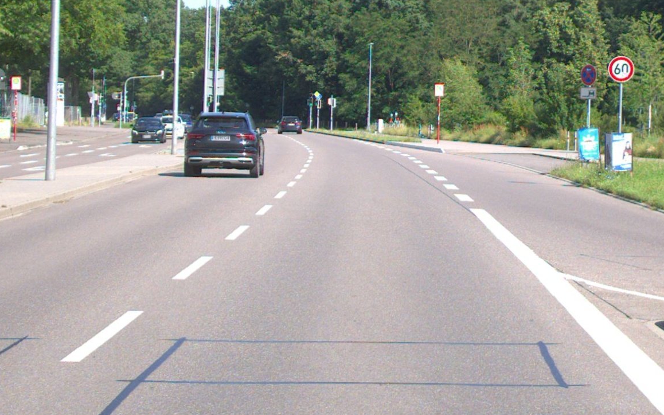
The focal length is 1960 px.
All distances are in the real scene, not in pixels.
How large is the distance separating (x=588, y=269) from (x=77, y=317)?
6.87 m

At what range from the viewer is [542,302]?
16.3 metres

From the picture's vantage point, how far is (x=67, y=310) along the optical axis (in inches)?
603

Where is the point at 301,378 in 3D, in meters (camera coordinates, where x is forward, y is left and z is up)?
(11.68, 0.18, -1.00)

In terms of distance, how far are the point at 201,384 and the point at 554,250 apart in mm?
11917

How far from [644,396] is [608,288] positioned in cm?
678

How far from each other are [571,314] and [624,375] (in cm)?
350

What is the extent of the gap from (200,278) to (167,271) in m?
0.75

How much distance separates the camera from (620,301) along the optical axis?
16341 mm

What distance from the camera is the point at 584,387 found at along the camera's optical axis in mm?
11310

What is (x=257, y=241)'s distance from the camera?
23254mm

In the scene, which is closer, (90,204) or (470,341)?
(470,341)

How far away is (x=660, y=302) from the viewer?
1643 centimetres

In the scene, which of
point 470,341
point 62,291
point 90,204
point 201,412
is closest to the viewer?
point 201,412

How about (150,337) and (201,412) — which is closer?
(201,412)

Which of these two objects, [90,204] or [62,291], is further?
[90,204]

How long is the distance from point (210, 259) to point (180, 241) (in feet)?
9.75

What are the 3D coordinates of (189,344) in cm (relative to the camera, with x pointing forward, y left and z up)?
(1327, 95, -91)

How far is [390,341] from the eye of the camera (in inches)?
529

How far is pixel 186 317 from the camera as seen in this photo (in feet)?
48.4

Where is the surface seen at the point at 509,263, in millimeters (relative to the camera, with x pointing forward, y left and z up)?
(20252, -1829, -578)

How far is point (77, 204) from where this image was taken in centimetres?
3137

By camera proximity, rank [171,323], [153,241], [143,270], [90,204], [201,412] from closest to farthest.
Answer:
[201,412] → [171,323] → [143,270] → [153,241] → [90,204]
